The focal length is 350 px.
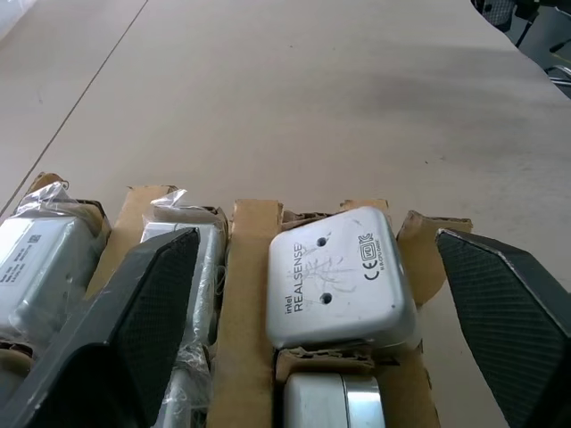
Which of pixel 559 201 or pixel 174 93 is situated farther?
pixel 174 93

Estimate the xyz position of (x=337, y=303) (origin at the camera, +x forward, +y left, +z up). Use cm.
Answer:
(9.7, -1.5, -2.4)

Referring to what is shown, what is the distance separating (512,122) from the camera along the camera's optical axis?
24.6 centimetres

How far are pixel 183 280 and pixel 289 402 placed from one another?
0.041 meters

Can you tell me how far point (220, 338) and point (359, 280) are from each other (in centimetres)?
4.4

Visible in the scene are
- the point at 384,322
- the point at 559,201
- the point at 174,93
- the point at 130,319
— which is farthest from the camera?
the point at 174,93

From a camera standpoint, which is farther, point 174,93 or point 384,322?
point 174,93

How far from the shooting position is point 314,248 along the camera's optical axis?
11.3cm

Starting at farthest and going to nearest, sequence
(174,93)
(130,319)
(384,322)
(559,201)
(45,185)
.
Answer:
1. (174,93)
2. (559,201)
3. (45,185)
4. (384,322)
5. (130,319)

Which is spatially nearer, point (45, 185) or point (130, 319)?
point (130, 319)

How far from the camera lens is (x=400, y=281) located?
9.4cm

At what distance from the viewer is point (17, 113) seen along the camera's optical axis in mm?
223

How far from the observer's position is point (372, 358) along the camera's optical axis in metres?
0.097

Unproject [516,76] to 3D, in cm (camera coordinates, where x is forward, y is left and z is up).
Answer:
(29.1, -19.5, 11.8)

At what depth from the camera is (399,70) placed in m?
0.288

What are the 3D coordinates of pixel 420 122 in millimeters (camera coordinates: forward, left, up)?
(241, -94, 64)

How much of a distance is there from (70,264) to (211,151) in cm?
11.6

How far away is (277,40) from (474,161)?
7.69 inches

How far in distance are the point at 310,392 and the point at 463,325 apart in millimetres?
43

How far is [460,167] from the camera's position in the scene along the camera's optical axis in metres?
0.212

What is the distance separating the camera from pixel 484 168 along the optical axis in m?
0.212

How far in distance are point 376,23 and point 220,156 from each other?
0.244m

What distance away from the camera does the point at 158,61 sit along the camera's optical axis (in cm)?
27.6
